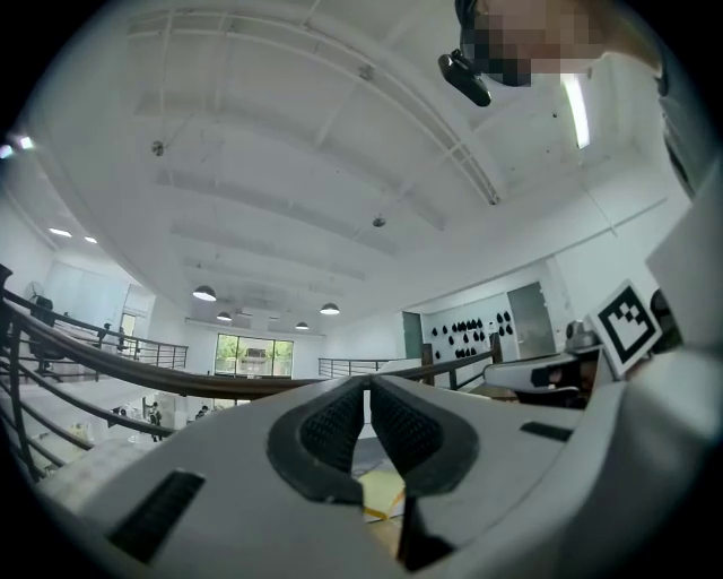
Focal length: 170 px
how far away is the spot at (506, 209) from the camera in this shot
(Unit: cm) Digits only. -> 236.0
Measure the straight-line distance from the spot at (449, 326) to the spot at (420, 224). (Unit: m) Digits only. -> 3.197
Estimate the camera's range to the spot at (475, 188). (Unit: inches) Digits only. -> 96.6
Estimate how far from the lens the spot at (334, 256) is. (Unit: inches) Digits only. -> 178.1
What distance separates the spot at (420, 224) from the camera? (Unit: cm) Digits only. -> 350.5
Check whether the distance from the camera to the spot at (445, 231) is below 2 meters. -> No
